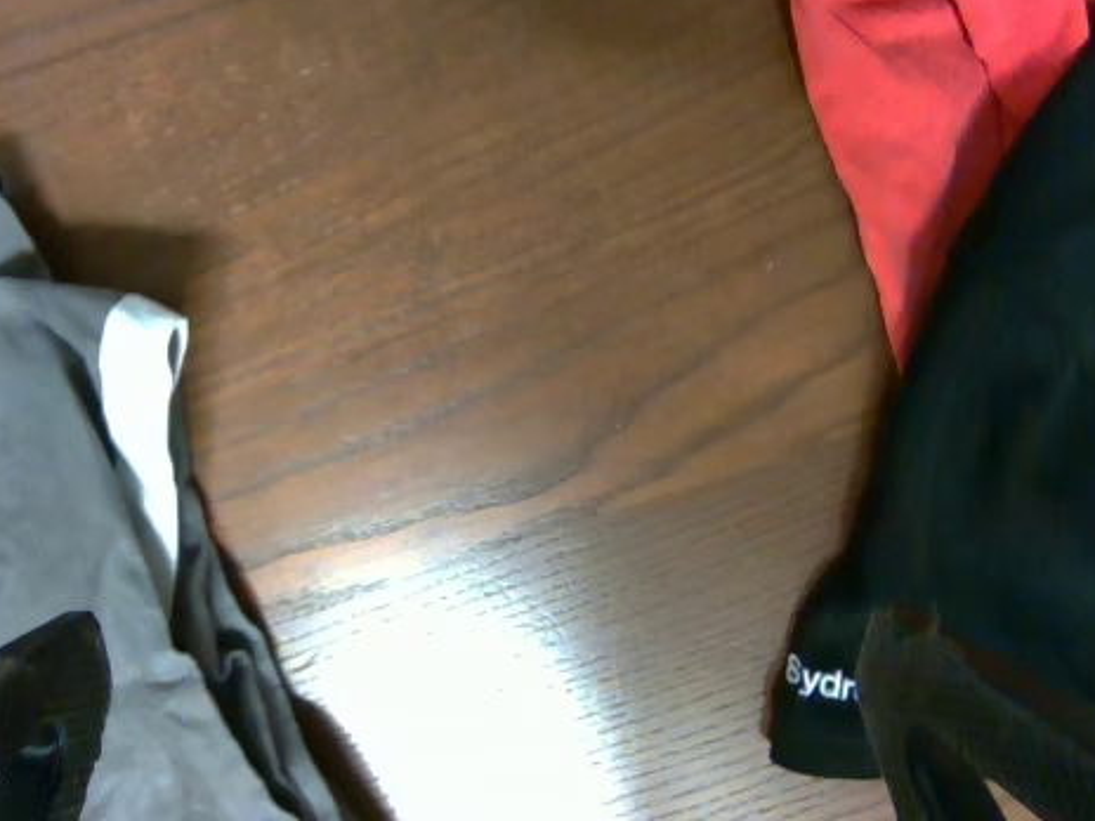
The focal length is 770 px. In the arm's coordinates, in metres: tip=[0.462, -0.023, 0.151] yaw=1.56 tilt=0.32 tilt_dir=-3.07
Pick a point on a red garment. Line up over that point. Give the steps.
Red garment: at (938, 50)
Spot straight below the gripper: (491, 448)
Offset right in the image ≈ 0.133 m
Offset up in the image ≈ 0.123 m
Image right, in the arm's axes = (cos(yaw), sin(yaw)) = (cos(1.56), sin(1.56)) = (0.011, 1.000)
Image up, in the arm's axes = (-sin(yaw), cos(yaw)) = (-1.000, 0.011)
Move = offset right * image right + offset up * image up = 0.133 * (0.011, 1.000) + 0.123 * (-1.000, 0.011) = (-0.122, 0.134) m
Goal = tip + move = (0.462, -0.023) + (-0.122, 0.134) = (0.340, 0.111) m
Distance to move = sqrt((-0.122)^2 + 0.134^2) = 0.181 m
Lined up before the move (within 0.02 m)? 0.181 >= 0.02, so no
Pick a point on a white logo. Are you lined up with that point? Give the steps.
White logo: at (831, 682)
Spot straight below the gripper: (491, 448)
Offset right in the image ≈ 0.115 m
Offset up in the image ≈ -0.077 m
Image right, in the arm's axes = (cos(yaw), sin(yaw)) = (cos(1.56), sin(1.56)) = (0.011, 1.000)
Image up, in the arm's axes = (-sin(yaw), cos(yaw)) = (-1.000, 0.011)
Move = offset right * image right + offset up * image up = 0.115 * (0.011, 1.000) + (-0.077) * (-1.000, 0.011) = (0.078, 0.114) m
Goal = tip + move = (0.462, -0.023) + (0.078, 0.114) = (0.540, 0.091) m
Distance to move = sqrt(0.078^2 + 0.114^2) = 0.138 m
Lined up (within 0.02 m)? 0.138 >= 0.02, so no
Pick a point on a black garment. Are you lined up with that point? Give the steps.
Black garment: at (1027, 536)
Spot straight below the gripper: (491, 448)
Offset right in the image ≈ 0.170 m
Offset up in the image ≈ -0.024 m
Image right, in the arm's axes = (cos(yaw), sin(yaw)) = (cos(1.56), sin(1.56)) = (0.011, 1.000)
Image up, in the arm's axes = (-sin(yaw), cos(yaw)) = (-1.000, 0.011)
Move = offset right * image right + offset up * image up = 0.170 * (0.011, 1.000) + (-0.024) * (-1.000, 0.011) = (0.026, 0.170) m
Goal = tip + move = (0.462, -0.023) + (0.026, 0.170) = (0.488, 0.147) m
Distance to move = sqrt(0.026^2 + 0.170^2) = 0.172 m
Lined up (within 0.02 m)? 0.172 >= 0.02, so no
